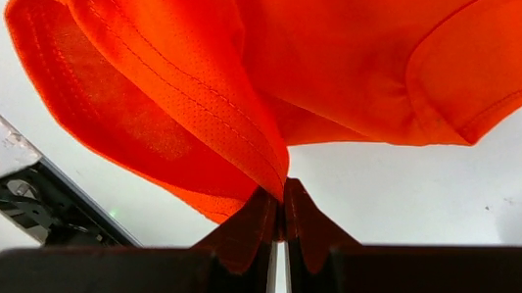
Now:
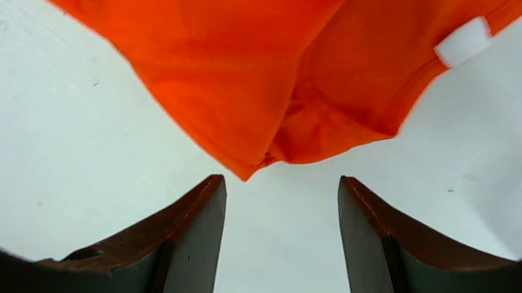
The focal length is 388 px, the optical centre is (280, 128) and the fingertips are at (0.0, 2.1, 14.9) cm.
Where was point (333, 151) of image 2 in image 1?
[417, 141]
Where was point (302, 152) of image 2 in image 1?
[390, 134]
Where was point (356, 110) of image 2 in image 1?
[448, 111]
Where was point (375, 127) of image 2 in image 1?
[460, 132]
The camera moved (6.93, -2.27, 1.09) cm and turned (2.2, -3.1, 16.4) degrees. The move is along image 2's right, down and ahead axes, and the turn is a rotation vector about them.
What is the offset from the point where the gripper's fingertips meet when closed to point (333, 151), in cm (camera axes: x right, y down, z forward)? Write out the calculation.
Match in image 1: (417, 141)
Lens distortion: small
Corrected for the turn = (417, 141) rotated by (-2.2, 3.1, -16.4) degrees = (441, 113)
Shift in x = 441 − 333 = 108 px
Pixels from centre = 441 − 280 = 161 px
Depth = (focal length × move right − pixels from centre × move ahead) / shift = (388 × 6.93 − 161 × 1.09) / 108 = (2688.84 − 175.49) / 108 = 2513.35 / 108 = 23.3 cm
Right of the camera = (x − centre x) × depth / focal length = (333 − 280) × 23.3 / 388 = 3.2 cm
Down from the camera = (y − centre y) × depth / focal length = (151 − 128) × 23.3 / 388 = 1.4 cm
From the fingertips = (right, down, depth) − fingertips = (3.2, 1.4, 23.3) − (0.0, 2.1, 14.9) = (3.2, -0.7, 8.4) cm
Between the fingers? no
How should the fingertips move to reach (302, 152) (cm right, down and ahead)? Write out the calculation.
Match in image 1: (390, 134)
Lens distortion: small
Corrected for the turn = (390, 134) rotated by (-2.2, 3.1, -16.4) degrees = (412, 114)
Shift in x = 412 − 302 = 110 px
Pixels from centre = 412 − 280 = 132 px
Depth = (focal length × move right − pixels from centre × move ahead) / shift = (388 × 6.93 − 132 × 1.09) / 110 = (2688.84 − 143.88) / 110 = 2544.96 / 110 = 23.1 cm
Right of the camera = (x − centre x) × depth / focal length = (302 − 280) × 23.1 / 388 = 1.3 cm
Down from the camera = (y − centre y) × depth / focal length = (152 − 128) × 23.1 / 388 = 1.4 cm
From the fingertips = (right, down, depth) − fingertips = (1.3, 1.4, 23.1) − (0.0, 2.1, 14.9) = (1.3, -0.7, 8.2) cm
Between the fingers? no
